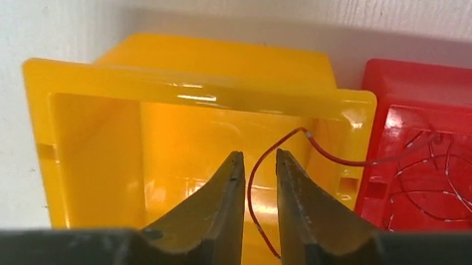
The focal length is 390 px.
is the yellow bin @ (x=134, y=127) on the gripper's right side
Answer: no
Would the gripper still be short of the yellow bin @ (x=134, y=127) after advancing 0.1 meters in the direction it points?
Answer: no
